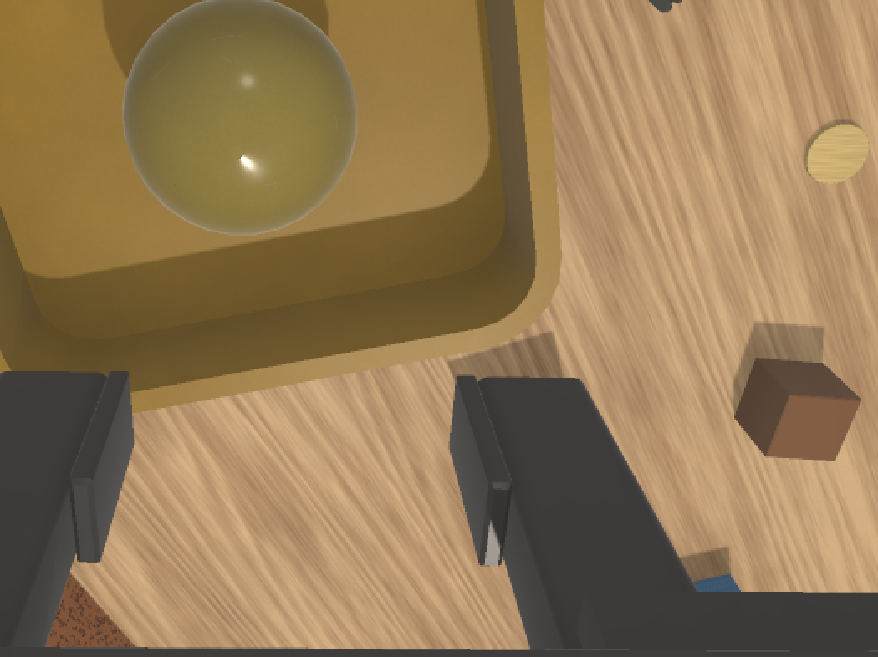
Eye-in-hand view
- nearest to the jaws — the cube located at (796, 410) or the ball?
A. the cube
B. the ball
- B. the ball
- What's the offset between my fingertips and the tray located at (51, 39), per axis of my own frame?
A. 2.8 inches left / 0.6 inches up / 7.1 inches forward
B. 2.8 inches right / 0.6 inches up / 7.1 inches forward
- A. 2.8 inches left / 0.6 inches up / 7.1 inches forward
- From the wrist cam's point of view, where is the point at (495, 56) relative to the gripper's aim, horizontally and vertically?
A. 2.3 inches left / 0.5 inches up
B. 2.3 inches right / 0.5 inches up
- B. 2.3 inches right / 0.5 inches up
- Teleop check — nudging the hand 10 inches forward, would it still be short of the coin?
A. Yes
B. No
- B. No
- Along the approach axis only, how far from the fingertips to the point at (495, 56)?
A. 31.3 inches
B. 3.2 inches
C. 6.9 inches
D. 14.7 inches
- C. 6.9 inches
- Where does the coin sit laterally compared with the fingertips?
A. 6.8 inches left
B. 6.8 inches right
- B. 6.8 inches right
